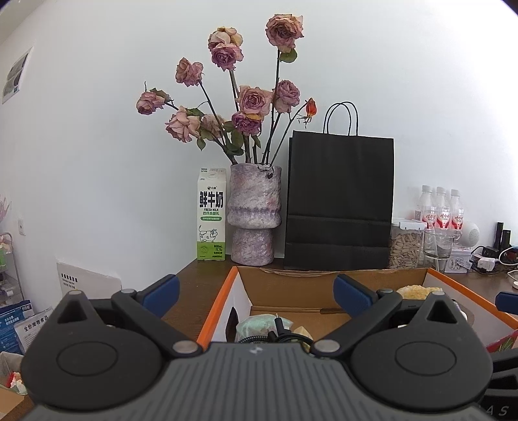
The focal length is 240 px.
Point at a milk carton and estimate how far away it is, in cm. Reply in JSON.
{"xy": [211, 214], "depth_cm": 59.1}
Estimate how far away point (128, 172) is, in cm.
71.5
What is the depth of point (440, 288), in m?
0.285
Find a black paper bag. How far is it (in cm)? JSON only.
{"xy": [340, 201], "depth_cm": 53.6}
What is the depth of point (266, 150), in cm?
53.4
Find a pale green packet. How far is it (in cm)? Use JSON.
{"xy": [259, 325], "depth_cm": 22.2}
